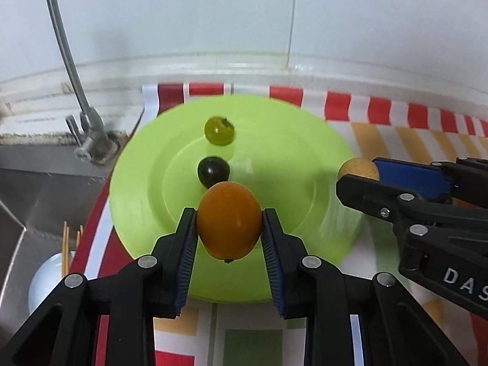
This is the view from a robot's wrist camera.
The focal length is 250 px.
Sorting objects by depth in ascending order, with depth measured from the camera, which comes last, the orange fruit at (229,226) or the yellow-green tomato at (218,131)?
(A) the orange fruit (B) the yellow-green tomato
B
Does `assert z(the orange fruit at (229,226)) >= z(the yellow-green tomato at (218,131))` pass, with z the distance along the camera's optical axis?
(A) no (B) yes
A
